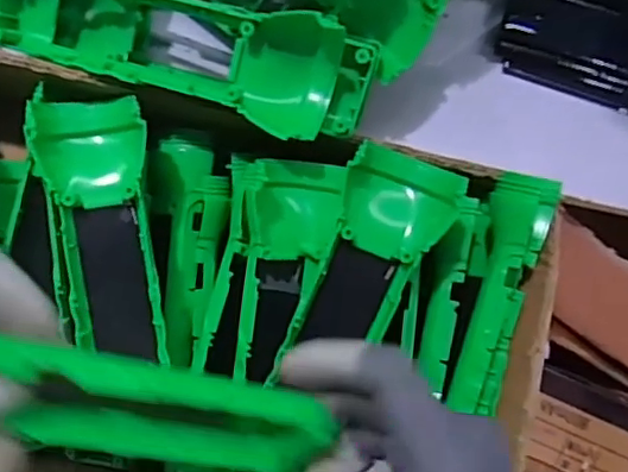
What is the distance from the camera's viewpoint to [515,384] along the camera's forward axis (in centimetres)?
36.7

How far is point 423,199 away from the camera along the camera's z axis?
12.13 inches

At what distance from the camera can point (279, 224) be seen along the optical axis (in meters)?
0.320

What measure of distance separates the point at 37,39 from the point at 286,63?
124mm

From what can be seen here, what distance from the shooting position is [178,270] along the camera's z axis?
346 mm

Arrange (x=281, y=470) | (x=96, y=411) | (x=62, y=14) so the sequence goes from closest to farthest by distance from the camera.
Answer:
(x=96, y=411)
(x=281, y=470)
(x=62, y=14)

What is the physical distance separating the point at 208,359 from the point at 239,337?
2.2cm

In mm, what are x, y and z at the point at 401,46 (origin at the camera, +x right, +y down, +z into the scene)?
(40, -90, 335)

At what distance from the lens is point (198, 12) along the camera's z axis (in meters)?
0.296

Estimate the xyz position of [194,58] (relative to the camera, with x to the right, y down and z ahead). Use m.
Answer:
(-0.066, -0.096, 0.360)

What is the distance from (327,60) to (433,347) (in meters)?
0.155

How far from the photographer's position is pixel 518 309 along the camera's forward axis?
0.364 meters

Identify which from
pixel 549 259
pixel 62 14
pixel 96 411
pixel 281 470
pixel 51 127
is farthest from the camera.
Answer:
pixel 549 259

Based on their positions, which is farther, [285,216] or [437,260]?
[437,260]

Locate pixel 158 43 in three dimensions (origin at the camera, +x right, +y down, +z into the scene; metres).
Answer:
(-0.085, -0.104, 0.356)

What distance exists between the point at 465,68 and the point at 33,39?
0.228m

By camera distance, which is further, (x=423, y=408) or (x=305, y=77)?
(x=305, y=77)

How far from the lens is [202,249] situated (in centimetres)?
34.4

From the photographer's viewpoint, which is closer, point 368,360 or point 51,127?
point 368,360

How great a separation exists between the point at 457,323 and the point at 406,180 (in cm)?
8.7

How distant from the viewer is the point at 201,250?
0.343 meters

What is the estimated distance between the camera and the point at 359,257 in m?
0.321

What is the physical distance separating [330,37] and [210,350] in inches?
6.11
